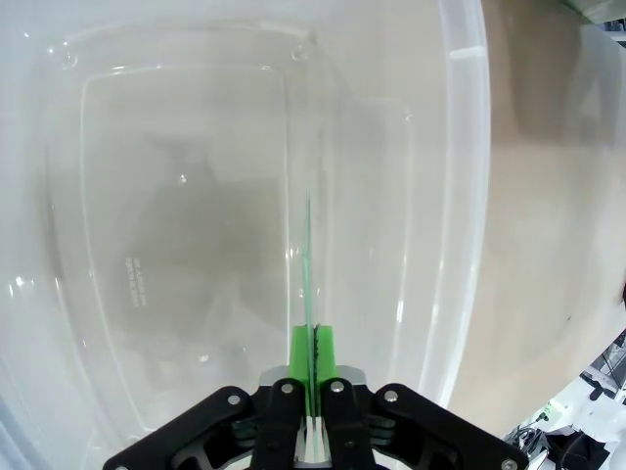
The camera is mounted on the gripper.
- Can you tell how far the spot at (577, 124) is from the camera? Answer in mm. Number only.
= 303
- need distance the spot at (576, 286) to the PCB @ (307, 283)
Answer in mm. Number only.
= 404
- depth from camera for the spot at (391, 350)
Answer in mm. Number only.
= 270
